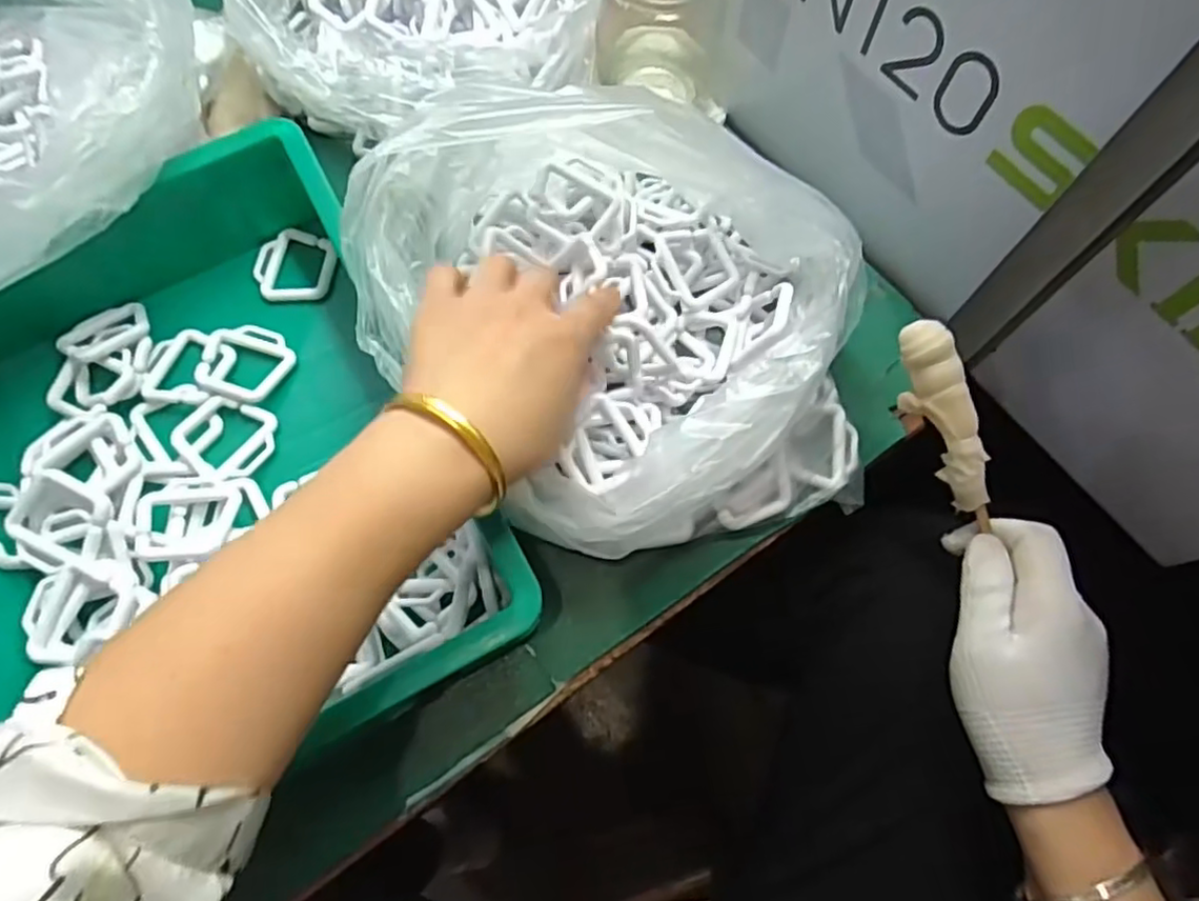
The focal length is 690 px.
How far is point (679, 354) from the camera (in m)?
0.304
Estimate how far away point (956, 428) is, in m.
0.339
